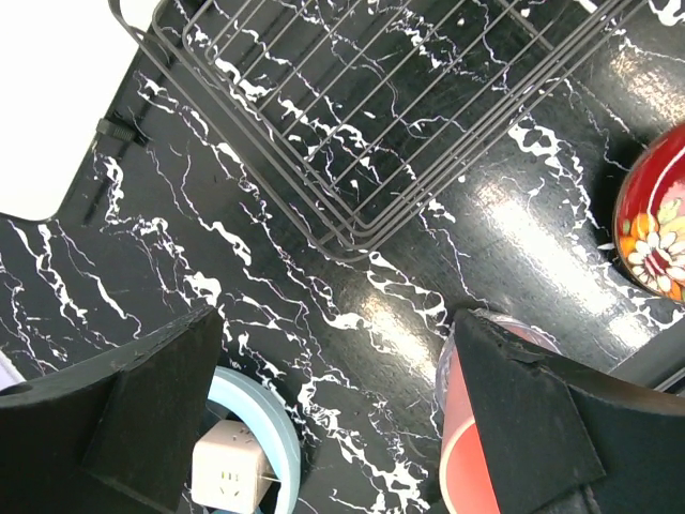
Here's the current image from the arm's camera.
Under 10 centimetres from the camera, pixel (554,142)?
no

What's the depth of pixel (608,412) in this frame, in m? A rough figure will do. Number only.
0.07

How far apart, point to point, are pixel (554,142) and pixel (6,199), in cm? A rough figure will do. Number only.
48

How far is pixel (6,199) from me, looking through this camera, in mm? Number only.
374

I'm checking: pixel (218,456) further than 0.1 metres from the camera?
yes

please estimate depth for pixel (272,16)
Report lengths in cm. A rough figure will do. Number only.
37

